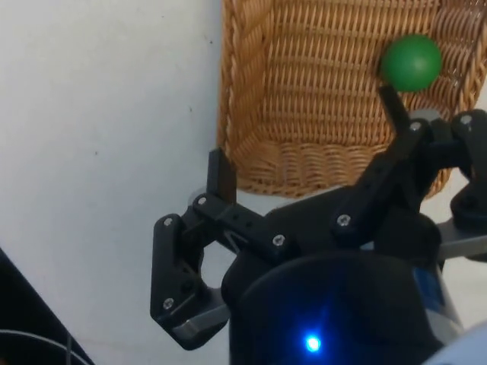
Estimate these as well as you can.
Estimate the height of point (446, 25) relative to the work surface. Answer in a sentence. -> It's 2 centimeters up.
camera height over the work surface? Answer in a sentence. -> It's 39 centimeters up.
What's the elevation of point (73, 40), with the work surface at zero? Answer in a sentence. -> Its height is 0 centimeters.
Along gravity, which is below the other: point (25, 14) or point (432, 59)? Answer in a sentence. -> It's point (25, 14).
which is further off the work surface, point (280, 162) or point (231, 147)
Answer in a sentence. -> It's point (231, 147).
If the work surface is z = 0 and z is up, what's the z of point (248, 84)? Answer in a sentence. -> It's 4 centimeters up.
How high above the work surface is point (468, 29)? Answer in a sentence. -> It's 4 centimeters up.
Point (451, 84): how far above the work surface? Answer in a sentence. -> It's 4 centimeters up.
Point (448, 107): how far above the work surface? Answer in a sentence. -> It's 4 centimeters up.
